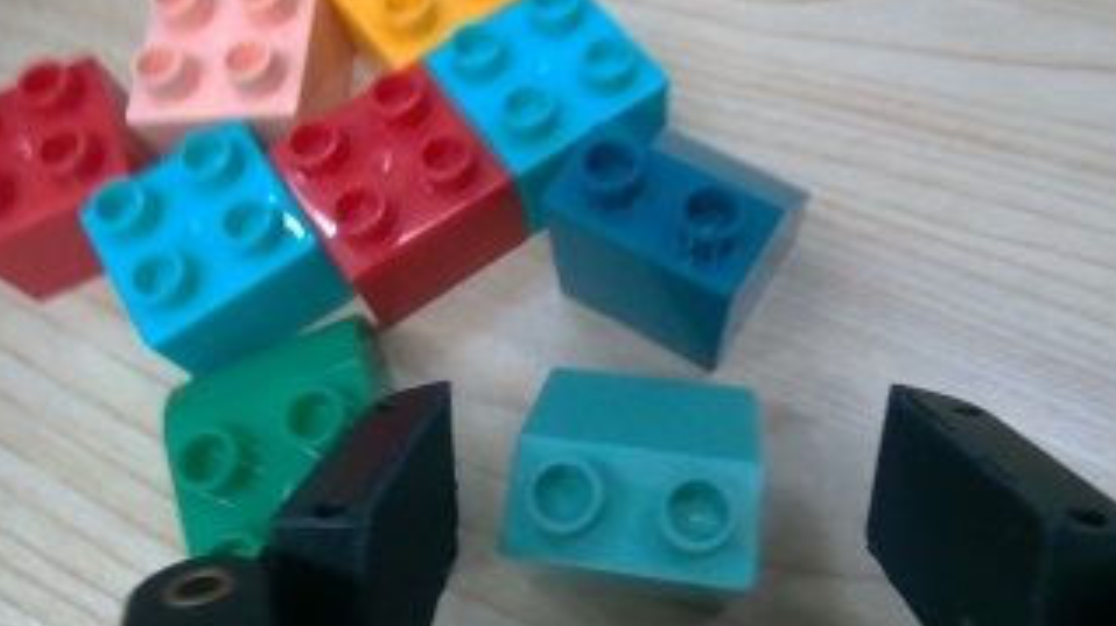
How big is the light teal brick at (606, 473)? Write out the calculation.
True span ≈ 3.2 cm
Endpoints: (516, 458), (761, 499)
Span in the image = sqrt((761 - 516)^2 + (499 - 458)^2) = 248 px
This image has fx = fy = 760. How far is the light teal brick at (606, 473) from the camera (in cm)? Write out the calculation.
Distance from the camera = focal length * true span / span in the image = 760 * 3.2 / 248 = 9.8 cm
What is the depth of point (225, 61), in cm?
13.3
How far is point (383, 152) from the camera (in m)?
0.13
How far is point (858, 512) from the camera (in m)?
0.12
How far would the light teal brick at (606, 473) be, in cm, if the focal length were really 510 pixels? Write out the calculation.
Distance from the camera = focal length * true span / span in the image = 510 * 3.2 / 248 = 6.6 cm
